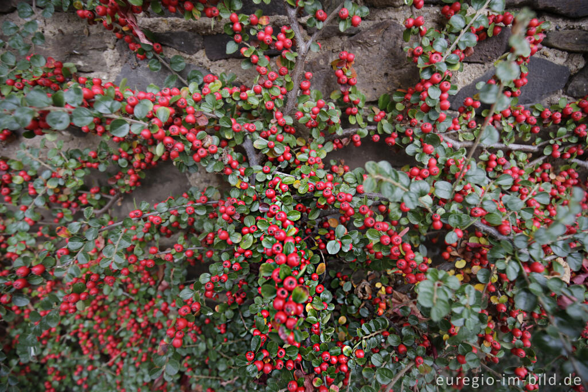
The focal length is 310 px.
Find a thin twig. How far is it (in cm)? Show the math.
Pixel: (348, 132)
Opposite edges: (324, 138), (376, 126)
Span in the image = √((376 - 324)² + (138 - 126)²) = 53 px
True span ≈ 5.5 cm
Depth = focal length · true span / span in the image = 310 · 5.5 / 53 = 32.2 cm
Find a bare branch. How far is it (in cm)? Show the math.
Pixel: (496, 145)
Opposite edges: (444, 139), (540, 149)
Span in the image = √((540 - 444)² + (149 - 139)²) = 97 px
True span ≈ 10.0 cm
Depth = focal length · true span / span in the image = 310 · 10.0 / 97 = 32.0 cm
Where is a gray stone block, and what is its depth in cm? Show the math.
Pixel: (533, 90)
Opposite edges: (450, 97), (569, 75)
Span in the image = √((569 - 450)² + (97 - 75)²) = 121 px
True span ≈ 12.3 cm
Depth = focal length · true span / span in the image = 310 · 12.3 / 121 = 31.5 cm
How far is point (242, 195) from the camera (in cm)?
27.2
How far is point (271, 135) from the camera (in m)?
0.287
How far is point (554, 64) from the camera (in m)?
0.308
